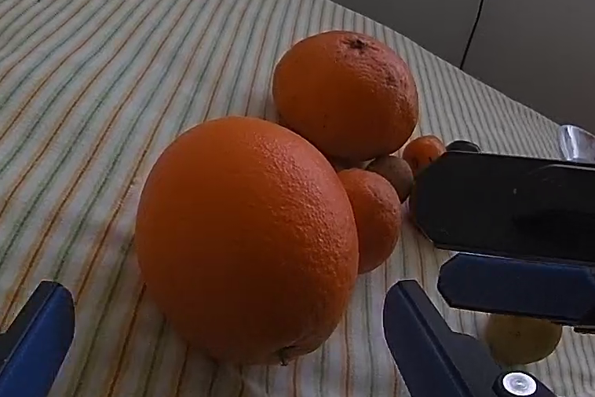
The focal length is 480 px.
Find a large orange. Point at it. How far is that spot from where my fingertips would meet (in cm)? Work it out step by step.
Where the fingertips would meet: at (230, 284), depth ≈ 13.1 cm
Large orange: at (246, 240), depth ≈ 11.2 cm
Ahead = object depth − fingertip depth = 11.2 − 13.1 = -1.9 cm
Right of the fingertips ≈ 0.4 cm
Down from the fingertips ≈ -1.6 cm
Straight-line distance = √(ahead² + right² + down²) = √((-1.9)² + 0.4² + (-1.6)²) = 2.5 cm
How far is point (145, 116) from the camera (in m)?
0.211
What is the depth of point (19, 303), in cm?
13.0
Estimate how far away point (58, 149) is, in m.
0.180
